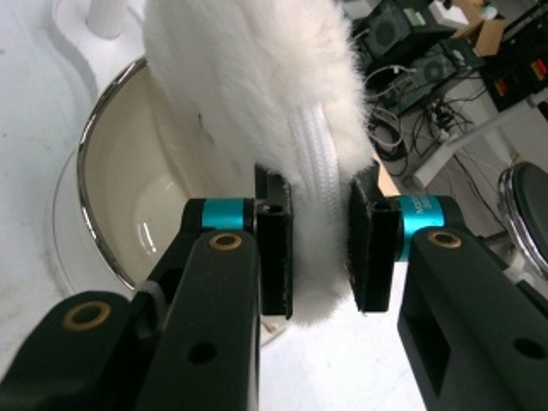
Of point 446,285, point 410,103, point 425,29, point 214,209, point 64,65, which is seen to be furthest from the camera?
point 410,103

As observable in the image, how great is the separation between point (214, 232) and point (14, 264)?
0.498ft

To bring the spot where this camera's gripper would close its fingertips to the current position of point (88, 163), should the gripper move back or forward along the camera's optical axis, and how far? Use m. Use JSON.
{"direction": "forward", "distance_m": 0.035}

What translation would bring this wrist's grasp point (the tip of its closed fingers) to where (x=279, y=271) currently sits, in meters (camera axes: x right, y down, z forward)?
(-0.010, 0.010, -0.022)

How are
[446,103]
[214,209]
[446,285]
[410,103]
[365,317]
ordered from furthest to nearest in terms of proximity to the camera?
1. [446,103]
2. [410,103]
3. [365,317]
4. [214,209]
5. [446,285]

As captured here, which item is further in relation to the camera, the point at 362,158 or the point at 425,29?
the point at 425,29

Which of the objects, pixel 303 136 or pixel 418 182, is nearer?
pixel 303 136

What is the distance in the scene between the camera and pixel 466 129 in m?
1.830

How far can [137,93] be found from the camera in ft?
0.530

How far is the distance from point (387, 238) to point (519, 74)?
2.659m

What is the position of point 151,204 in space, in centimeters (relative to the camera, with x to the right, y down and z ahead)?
(-6.7, 0.0, 20.6)

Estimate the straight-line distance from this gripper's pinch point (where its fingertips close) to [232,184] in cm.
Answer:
4.3

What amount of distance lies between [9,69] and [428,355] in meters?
0.254

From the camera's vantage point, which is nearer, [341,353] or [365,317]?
[341,353]

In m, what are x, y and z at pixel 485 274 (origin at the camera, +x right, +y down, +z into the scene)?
(0.036, 0.012, 0.063)

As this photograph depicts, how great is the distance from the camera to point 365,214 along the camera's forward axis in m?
0.089

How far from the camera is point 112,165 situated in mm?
165

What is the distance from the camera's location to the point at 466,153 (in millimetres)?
1837

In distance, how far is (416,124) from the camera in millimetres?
1691

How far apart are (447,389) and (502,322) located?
0.69 inches

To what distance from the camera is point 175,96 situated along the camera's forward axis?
150 millimetres

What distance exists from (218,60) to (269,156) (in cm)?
3.3

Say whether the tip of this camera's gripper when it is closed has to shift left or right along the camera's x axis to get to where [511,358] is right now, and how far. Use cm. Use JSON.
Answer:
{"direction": "right", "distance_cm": 1.8}

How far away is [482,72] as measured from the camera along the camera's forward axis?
2281mm

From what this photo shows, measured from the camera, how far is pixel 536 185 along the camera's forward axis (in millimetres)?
850

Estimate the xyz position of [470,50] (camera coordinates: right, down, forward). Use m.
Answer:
(0.802, -0.634, 1.491)

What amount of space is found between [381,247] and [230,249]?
37mm
